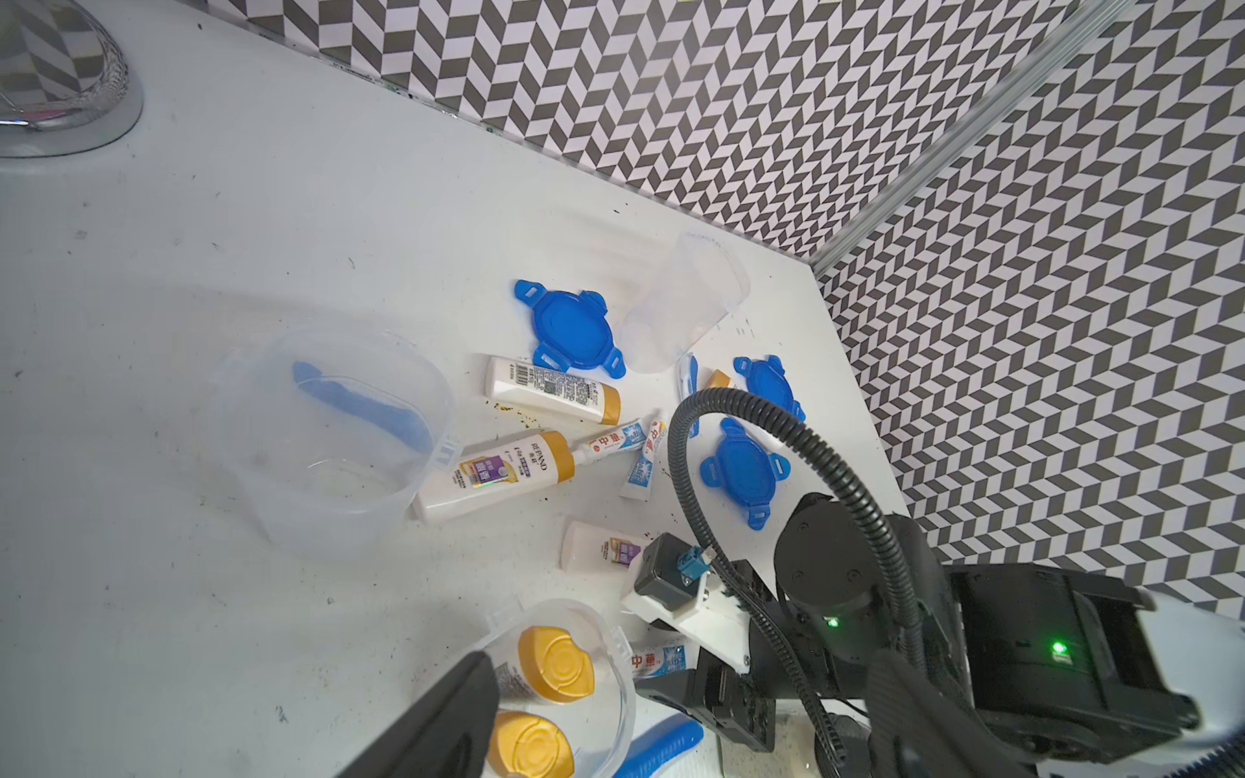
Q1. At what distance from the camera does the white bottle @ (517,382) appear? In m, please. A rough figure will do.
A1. about 0.37m

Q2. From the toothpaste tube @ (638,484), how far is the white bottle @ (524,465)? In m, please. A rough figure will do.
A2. about 0.11m

